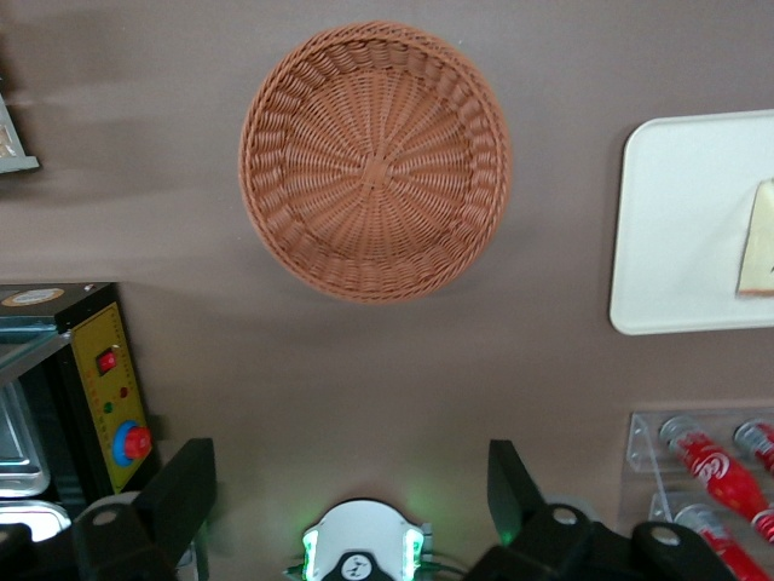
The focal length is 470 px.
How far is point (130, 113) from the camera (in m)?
0.536
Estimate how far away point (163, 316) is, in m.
0.622
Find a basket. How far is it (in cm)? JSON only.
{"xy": [375, 148], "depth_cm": 53.3}
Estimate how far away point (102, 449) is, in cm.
56.3
